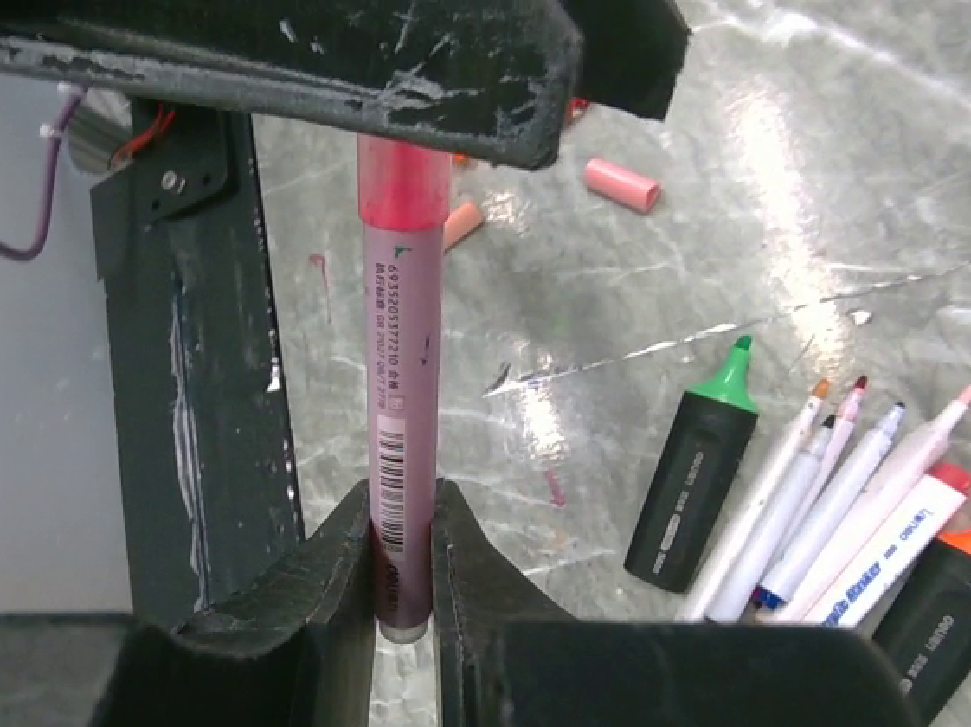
Is the green-tipped highlighter at <691, 476> leftwards compared to the claw?

no

How far does the hand have to reach forward to get level with the green-tipped highlighter at <691, 476>?

61 mm.

Depth to the pink marker at <395, 347>, please.

The camera is 97 mm from the pink marker at <395, 347>.

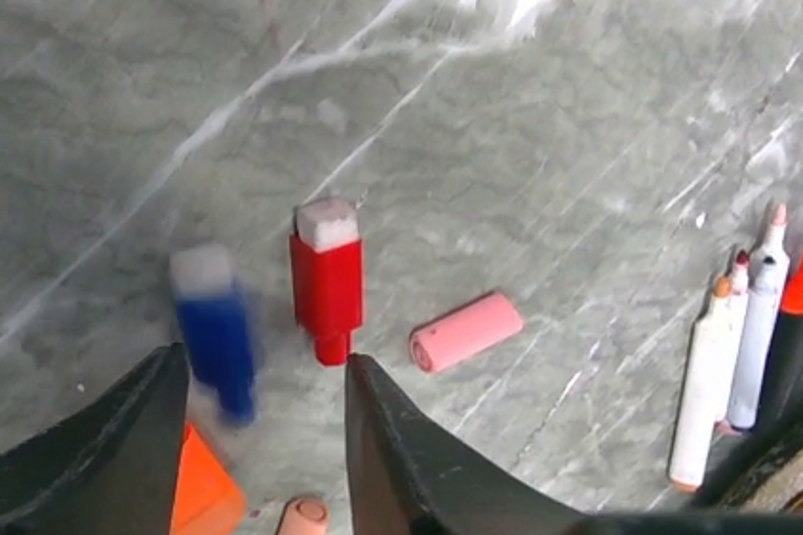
Is the orange cap at <200, 499> leftwards compared to the claw?

yes

How far does the hand have to reach forward to get level with the red cap at <326, 280>?

24 mm.

Depth to the orange cap at <200, 499>, please.

The camera is 177 mm from the orange cap at <200, 499>.

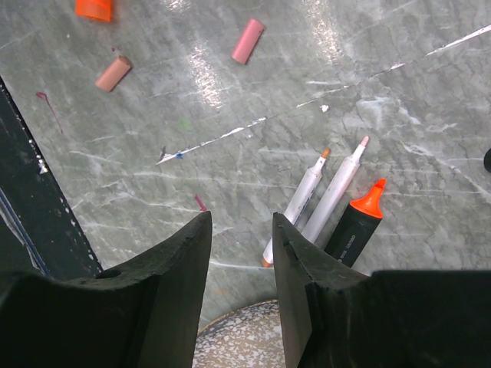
Is the uncapped orange highlighter leftwards compared to the claw?

no

How far does the hand have to reach forward to get level with the uncapped orange highlighter?

41 mm.

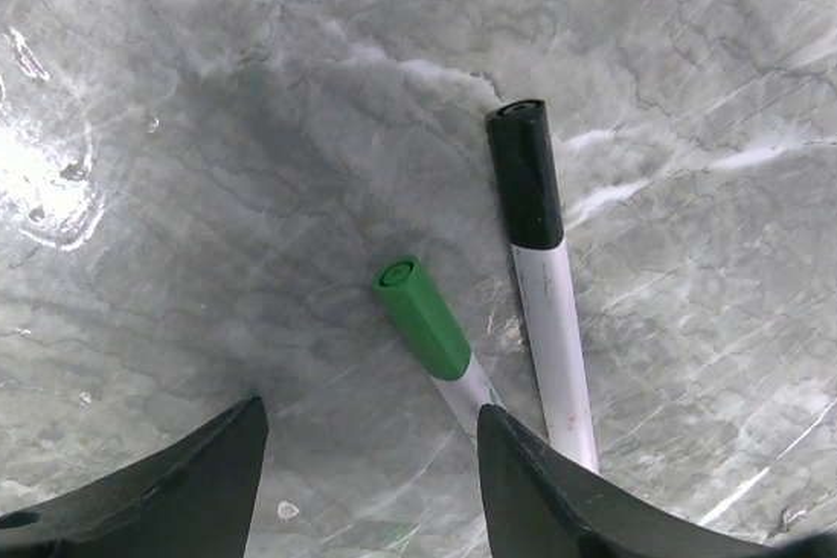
Is the black cap at <526, 174> leftwards compared to the claw?

no

How far does the hand have to reach forward to get level with the black cap at <526, 174>?

25 mm.

